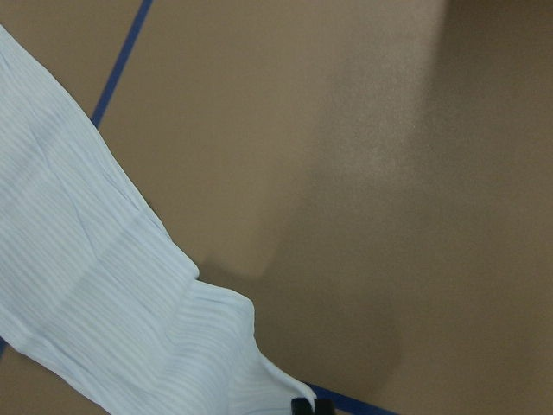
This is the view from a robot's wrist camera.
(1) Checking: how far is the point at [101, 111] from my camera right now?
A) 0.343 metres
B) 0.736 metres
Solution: A) 0.343 metres
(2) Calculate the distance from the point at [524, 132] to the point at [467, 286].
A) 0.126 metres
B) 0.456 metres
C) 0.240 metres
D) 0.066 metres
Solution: A) 0.126 metres
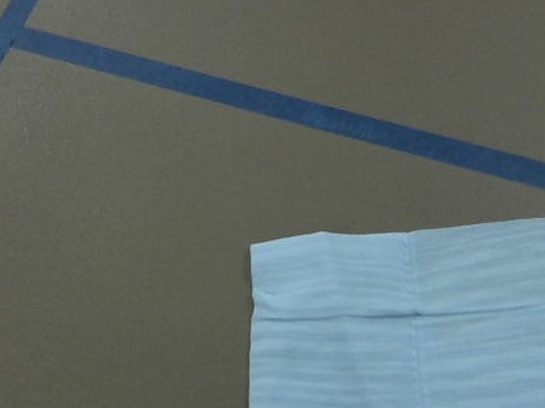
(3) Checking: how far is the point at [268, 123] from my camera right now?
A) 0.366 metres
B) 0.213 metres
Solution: B) 0.213 metres
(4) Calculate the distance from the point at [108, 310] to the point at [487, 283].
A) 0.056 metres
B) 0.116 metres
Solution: B) 0.116 metres
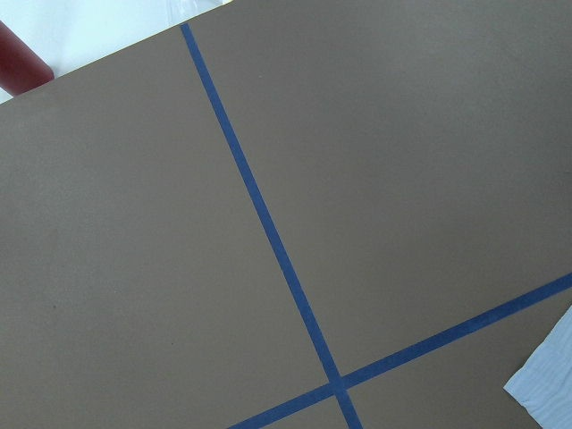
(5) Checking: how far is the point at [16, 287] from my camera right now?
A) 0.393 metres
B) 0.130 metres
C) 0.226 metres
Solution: A) 0.393 metres
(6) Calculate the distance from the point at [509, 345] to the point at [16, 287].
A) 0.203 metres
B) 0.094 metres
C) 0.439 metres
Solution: C) 0.439 metres
